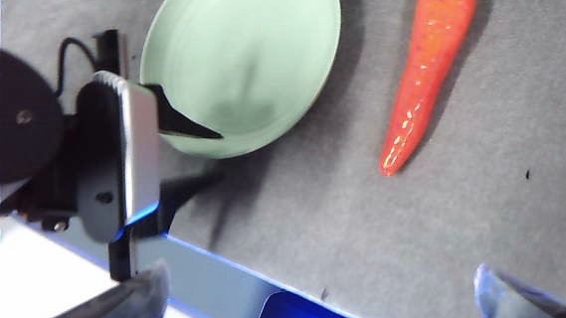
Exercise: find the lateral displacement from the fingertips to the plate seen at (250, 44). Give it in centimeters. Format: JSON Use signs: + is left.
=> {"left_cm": 6.9}
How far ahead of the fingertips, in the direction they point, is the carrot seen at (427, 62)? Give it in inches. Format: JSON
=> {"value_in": 7.9}
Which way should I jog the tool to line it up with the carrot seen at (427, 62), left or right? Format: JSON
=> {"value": "right"}
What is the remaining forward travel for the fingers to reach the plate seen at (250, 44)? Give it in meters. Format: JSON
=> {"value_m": 0.317}
